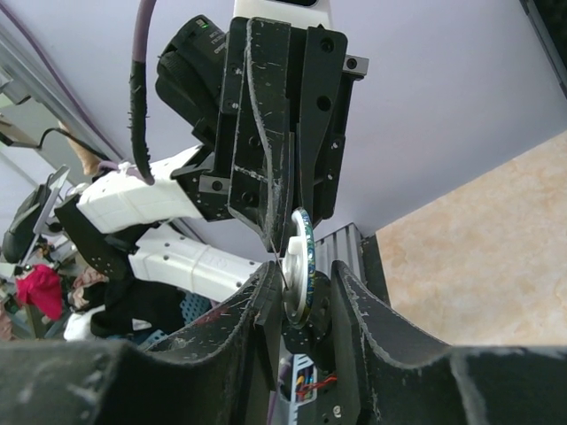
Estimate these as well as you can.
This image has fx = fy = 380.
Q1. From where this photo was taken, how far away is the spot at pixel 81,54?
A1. around 65.8 cm

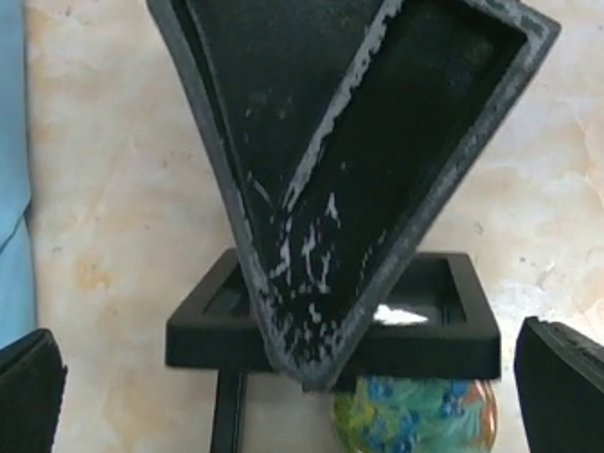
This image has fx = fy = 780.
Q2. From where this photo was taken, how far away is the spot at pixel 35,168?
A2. around 26.8 cm

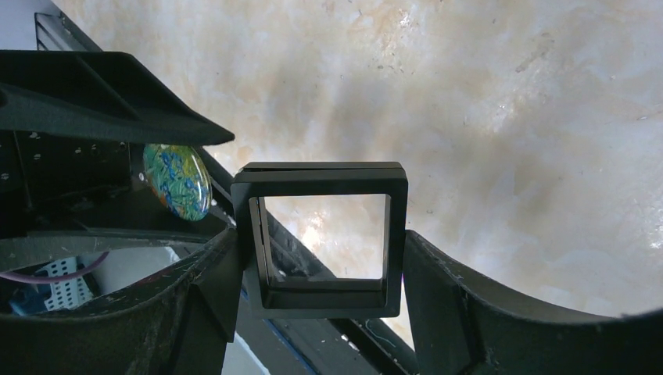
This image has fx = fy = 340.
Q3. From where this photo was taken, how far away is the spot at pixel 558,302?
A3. around 17.0 cm

